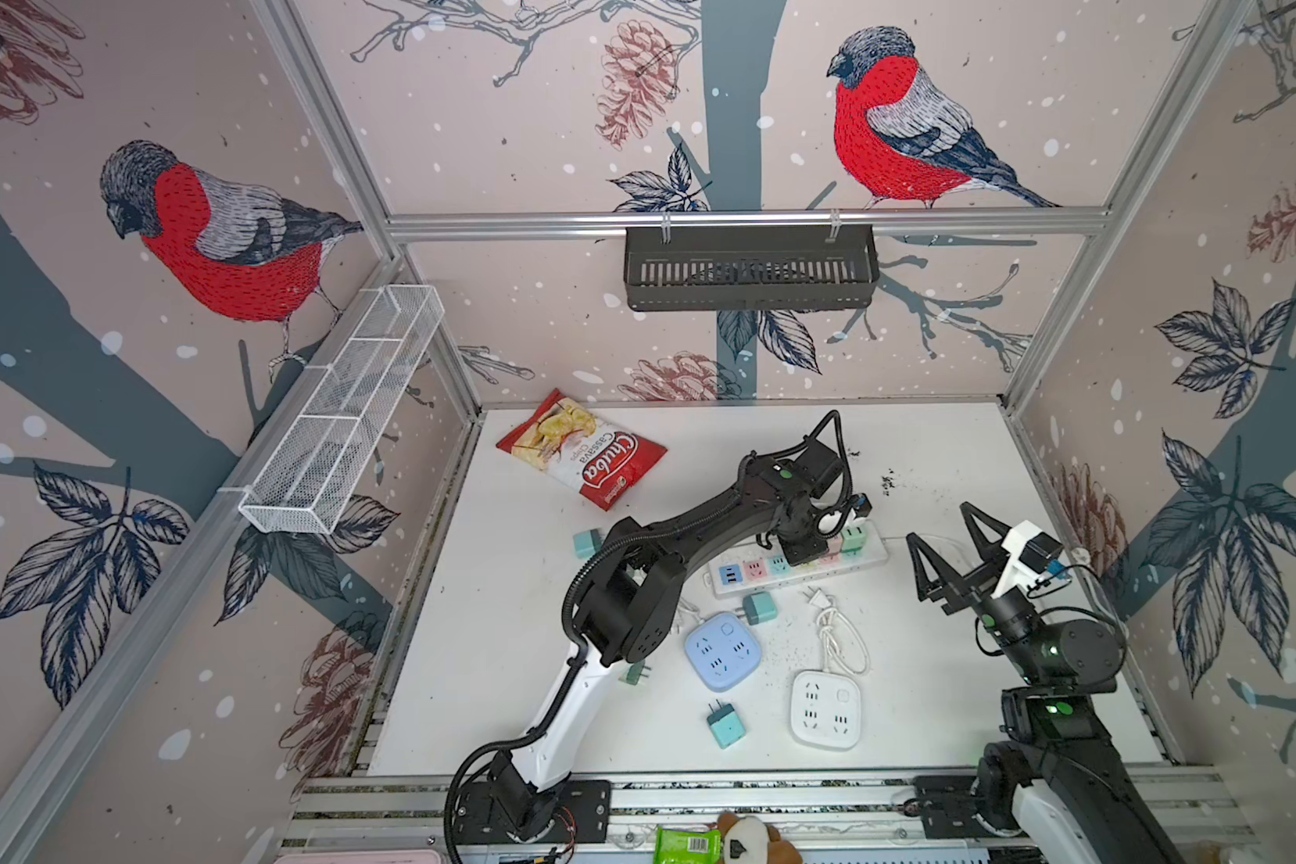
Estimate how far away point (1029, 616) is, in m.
0.637
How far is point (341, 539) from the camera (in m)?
0.868
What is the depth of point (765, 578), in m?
0.938
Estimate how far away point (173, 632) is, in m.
0.554
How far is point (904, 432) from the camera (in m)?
1.189
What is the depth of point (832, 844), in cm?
72.9
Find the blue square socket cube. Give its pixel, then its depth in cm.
(724, 651), 86.3 cm
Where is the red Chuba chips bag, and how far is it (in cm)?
(589, 453), 109.7 cm
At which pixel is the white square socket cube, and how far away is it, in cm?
(827, 706), 81.0 cm
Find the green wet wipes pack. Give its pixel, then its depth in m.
(680, 855), 0.705 m
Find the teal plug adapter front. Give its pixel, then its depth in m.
(728, 729), 0.798 m
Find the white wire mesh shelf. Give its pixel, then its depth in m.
(306, 489), 0.706 m
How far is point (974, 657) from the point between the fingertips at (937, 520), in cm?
17.6
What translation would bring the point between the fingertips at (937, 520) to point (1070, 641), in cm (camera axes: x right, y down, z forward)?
7.3, 10.2, -14.7
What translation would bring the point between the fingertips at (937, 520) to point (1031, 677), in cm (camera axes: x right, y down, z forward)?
7.3, 16.4, -7.7
